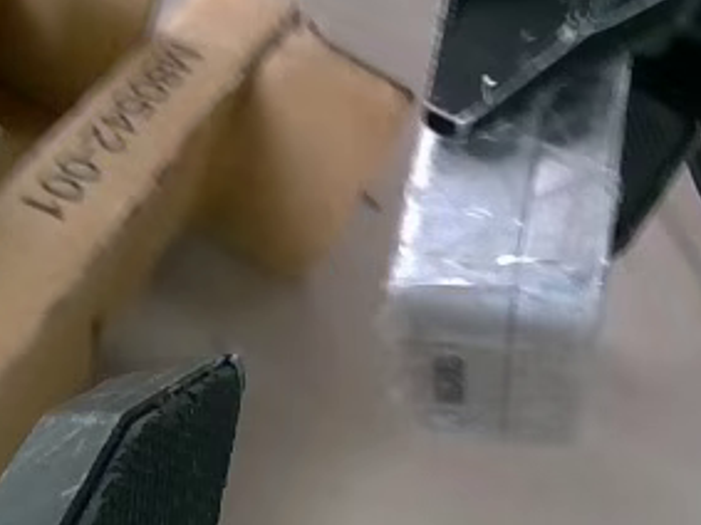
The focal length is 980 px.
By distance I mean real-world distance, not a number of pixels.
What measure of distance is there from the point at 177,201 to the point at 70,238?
31 millimetres

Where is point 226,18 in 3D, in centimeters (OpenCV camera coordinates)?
(-2.0, -4.1, 17.0)

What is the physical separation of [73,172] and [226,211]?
0.045 m

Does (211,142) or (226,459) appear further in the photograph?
(211,142)

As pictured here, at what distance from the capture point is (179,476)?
0.287 ft

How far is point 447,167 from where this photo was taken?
0.111m

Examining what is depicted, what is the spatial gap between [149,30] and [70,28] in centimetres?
1.3

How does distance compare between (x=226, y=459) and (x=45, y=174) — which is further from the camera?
(x=45, y=174)

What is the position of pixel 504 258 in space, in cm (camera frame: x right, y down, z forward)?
(1.7, 0.0, 10.6)

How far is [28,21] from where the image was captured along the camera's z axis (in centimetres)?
17.3

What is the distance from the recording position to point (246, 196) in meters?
0.181

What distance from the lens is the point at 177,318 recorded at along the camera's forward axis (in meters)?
0.176

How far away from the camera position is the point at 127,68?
0.158 metres

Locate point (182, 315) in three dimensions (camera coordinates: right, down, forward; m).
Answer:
(-0.029, 0.010, 0.177)

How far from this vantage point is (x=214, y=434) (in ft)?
0.323

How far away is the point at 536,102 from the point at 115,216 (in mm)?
60

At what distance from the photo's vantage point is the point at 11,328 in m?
0.124

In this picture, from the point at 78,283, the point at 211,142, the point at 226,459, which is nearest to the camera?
the point at 226,459

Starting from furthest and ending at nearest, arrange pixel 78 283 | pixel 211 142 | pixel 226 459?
1. pixel 211 142
2. pixel 78 283
3. pixel 226 459

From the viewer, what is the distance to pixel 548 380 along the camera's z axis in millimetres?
111
